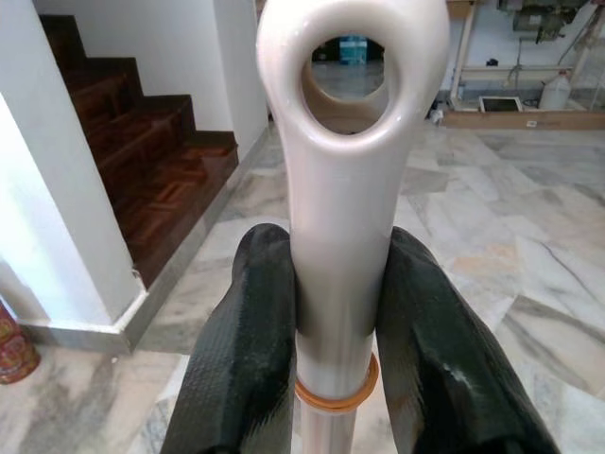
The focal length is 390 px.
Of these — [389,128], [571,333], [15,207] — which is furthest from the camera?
[571,333]

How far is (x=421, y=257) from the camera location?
8.3 centimetres

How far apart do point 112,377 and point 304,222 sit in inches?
40.32

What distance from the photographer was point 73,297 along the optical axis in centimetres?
87.7

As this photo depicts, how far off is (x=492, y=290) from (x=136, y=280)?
0.96 m

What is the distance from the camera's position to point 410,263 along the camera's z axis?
0.08 meters

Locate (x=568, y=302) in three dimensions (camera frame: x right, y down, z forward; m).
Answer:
(0.701, 0.209, 1.037)

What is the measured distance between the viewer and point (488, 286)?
1.10 meters

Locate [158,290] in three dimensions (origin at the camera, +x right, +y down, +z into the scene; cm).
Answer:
(-41.1, 18.4, 106.7)

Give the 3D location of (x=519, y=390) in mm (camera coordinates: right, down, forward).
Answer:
(40, 31, 72)

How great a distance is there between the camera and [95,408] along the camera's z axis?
0.85 metres

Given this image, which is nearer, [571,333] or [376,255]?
[376,255]

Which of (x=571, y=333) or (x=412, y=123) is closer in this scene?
(x=412, y=123)

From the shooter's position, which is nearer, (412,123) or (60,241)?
(412,123)

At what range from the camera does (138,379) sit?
90.5cm

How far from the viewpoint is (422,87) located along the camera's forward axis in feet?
0.20

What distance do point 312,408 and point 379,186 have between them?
0.07 m

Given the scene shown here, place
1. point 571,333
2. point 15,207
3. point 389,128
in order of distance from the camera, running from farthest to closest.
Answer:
point 571,333
point 15,207
point 389,128

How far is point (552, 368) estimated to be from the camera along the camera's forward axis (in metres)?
0.88

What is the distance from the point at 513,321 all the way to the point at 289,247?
3.549 ft

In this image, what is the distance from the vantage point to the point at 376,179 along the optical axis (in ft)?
0.21

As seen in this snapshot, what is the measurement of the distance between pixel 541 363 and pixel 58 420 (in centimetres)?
108.5

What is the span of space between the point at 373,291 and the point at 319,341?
0.02 metres
